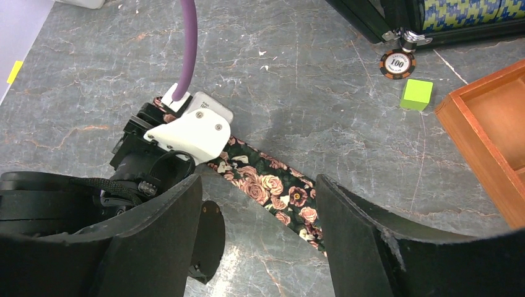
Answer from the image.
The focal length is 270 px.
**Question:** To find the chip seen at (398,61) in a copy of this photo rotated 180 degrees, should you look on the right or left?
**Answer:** left

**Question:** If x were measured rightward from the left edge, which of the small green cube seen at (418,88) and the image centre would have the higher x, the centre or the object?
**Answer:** the object

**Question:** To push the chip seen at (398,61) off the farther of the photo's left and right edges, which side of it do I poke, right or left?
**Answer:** right

